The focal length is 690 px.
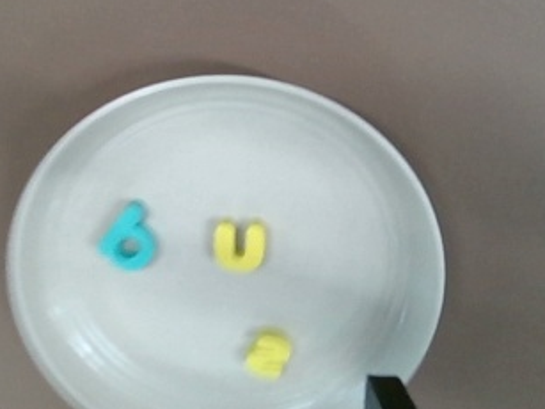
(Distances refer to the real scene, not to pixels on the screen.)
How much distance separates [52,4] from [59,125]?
0.186ft

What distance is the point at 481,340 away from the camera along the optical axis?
360 millimetres

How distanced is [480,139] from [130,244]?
0.561 ft

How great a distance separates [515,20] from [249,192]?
0.456 ft

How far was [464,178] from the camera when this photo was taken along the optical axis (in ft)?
1.071

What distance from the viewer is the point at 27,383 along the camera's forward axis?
37.2 centimetres

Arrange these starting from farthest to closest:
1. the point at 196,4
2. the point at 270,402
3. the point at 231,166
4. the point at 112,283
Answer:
the point at 270,402 > the point at 112,283 > the point at 231,166 > the point at 196,4

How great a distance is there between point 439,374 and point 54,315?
198 millimetres

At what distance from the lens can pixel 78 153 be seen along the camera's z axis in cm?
30.4

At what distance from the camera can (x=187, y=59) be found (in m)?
0.303

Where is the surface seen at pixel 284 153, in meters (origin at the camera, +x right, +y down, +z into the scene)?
(0.005, -0.023, 0.312)

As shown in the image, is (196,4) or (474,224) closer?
(196,4)

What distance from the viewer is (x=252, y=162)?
316mm

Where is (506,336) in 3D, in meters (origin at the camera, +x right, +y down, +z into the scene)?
(0.116, 0.065, 0.360)

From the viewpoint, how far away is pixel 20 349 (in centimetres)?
36.4

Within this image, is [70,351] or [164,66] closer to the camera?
[164,66]

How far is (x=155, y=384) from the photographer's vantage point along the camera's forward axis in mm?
360

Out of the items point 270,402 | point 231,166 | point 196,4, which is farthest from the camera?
point 270,402

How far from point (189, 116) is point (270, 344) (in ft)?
0.405

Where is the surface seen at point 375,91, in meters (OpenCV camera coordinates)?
(0.046, -0.051, 0.310)

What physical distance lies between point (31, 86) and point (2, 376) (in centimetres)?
16.4

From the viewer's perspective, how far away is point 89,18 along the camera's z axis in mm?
296

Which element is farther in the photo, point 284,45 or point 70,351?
point 70,351
